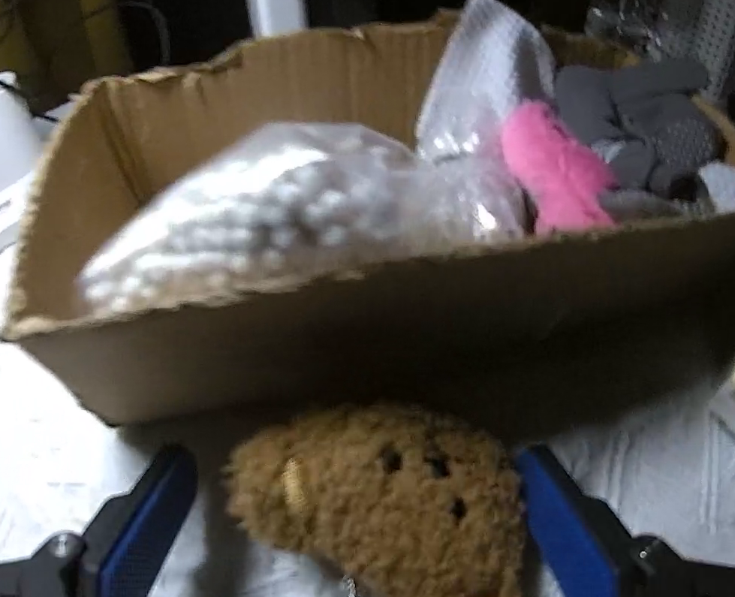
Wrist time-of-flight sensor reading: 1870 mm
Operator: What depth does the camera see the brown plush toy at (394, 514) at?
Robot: 90 mm.
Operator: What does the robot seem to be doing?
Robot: It seems to be picking up a fuzzy brown toy, perhaps to put it in the box or after taking it out.
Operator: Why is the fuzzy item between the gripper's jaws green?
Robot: It isn't green; the fuzzy item between the jaws is brown.
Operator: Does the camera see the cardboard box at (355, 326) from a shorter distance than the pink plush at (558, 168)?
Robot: Yes.
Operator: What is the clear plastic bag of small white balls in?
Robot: The bag of white balls is in an open cardboard box.
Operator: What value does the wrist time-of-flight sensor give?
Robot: 1870 mm
